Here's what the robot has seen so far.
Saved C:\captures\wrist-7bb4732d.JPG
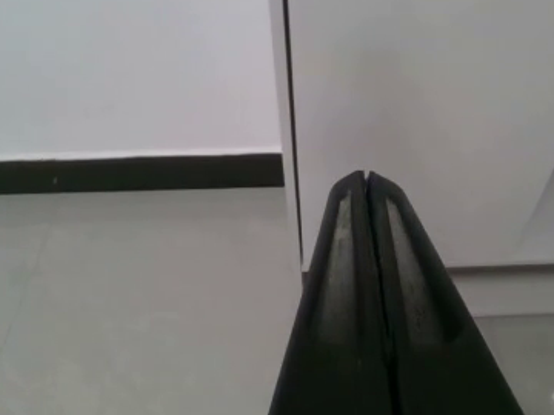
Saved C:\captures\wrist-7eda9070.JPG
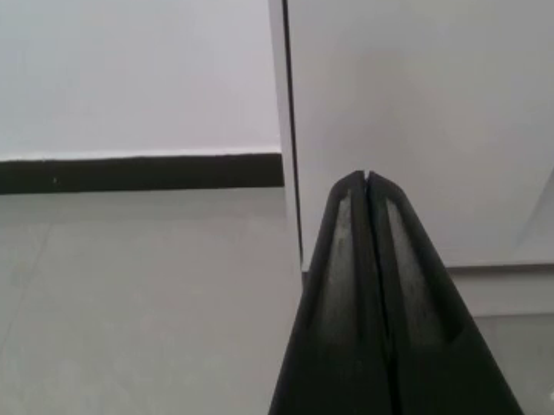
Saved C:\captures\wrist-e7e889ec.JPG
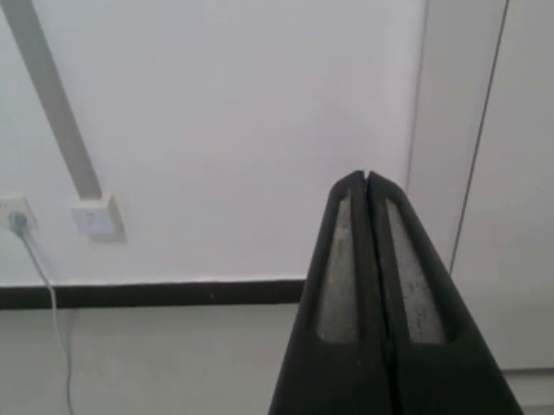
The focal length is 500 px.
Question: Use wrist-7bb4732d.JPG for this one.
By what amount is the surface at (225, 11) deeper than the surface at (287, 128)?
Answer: Around 180 mm.

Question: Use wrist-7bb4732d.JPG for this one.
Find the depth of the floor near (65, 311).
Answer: Around 628 mm.

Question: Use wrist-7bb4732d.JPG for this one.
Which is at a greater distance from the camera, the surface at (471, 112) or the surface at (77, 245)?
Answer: The surface at (77, 245).

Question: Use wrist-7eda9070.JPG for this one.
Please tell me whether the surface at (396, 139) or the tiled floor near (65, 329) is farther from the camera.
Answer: The tiled floor near (65, 329).

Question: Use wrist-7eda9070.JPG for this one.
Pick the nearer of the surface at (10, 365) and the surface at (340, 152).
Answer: The surface at (340, 152).

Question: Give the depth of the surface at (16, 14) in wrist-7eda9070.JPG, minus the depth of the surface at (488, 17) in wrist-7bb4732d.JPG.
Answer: 260 mm.

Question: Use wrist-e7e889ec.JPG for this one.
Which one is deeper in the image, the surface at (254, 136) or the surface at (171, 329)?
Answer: The surface at (171, 329).

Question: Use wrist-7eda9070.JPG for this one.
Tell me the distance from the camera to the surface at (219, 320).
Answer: Around 608 mm.

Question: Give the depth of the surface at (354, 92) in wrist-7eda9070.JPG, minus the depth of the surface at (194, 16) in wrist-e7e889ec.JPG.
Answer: -296 mm.

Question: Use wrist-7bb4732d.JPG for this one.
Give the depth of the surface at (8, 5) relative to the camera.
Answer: Around 547 mm.

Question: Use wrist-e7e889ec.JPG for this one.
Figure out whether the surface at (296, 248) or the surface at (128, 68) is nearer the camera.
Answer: The surface at (128, 68).

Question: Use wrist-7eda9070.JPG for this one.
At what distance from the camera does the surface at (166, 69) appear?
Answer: Around 597 mm.

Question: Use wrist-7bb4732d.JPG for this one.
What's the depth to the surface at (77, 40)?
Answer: Around 574 mm.

